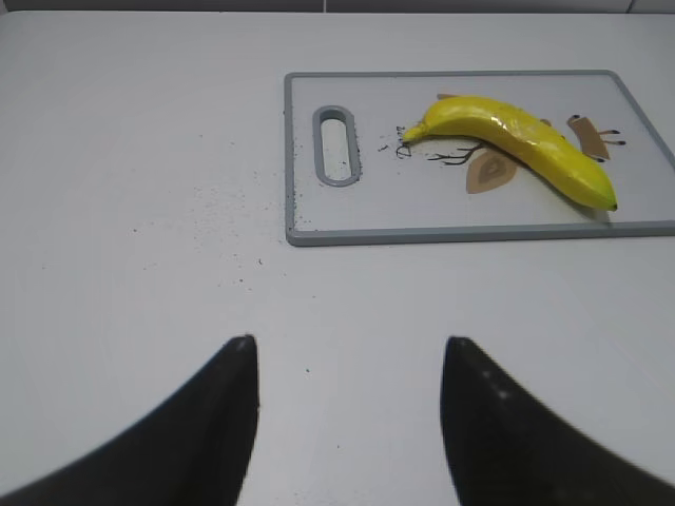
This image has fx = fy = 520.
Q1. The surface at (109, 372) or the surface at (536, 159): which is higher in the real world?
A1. surface at (536, 159)

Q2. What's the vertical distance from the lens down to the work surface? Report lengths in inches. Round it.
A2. 13

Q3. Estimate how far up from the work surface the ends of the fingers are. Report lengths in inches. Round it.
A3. 9

